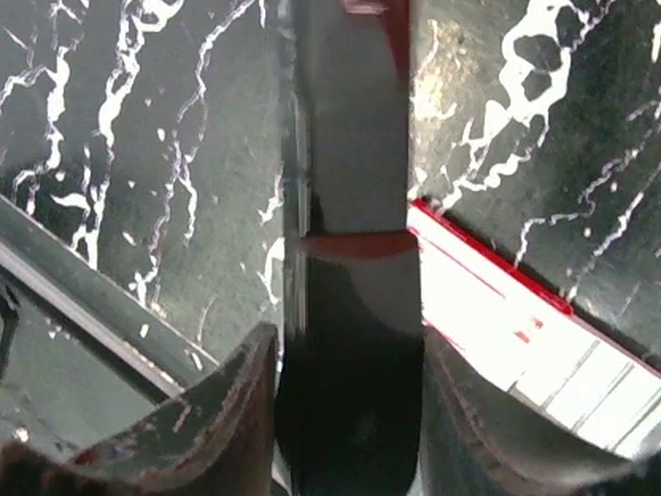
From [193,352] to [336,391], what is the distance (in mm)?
185

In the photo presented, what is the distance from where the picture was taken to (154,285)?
0.30 metres

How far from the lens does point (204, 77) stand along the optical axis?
263mm

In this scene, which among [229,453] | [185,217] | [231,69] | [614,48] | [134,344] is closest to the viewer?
[229,453]

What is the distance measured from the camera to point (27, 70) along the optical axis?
0.31m

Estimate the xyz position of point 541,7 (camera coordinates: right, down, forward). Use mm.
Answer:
(68, -78, 199)

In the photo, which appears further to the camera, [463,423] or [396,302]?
[396,302]

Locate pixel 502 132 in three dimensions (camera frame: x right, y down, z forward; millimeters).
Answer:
(59, -40, 212)

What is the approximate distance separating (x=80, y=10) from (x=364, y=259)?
230 mm

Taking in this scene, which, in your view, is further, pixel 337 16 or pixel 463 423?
pixel 337 16

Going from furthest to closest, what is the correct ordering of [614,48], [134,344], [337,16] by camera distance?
[134,344] > [614,48] > [337,16]

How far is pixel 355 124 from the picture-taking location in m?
0.12

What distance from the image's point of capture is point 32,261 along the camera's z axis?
0.34 meters

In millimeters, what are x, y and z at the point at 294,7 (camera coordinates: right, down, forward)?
(-6, -43, 112)

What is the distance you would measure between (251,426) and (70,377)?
26.9 centimetres

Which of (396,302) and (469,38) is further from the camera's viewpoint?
(469,38)

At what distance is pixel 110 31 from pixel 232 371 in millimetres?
221

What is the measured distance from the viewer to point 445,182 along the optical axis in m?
0.23

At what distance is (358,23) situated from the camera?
0.375ft

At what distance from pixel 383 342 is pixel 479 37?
13.0 cm

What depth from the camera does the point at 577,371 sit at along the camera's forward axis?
0.21 metres

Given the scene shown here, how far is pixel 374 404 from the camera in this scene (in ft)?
0.42

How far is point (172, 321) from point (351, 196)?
0.20 metres
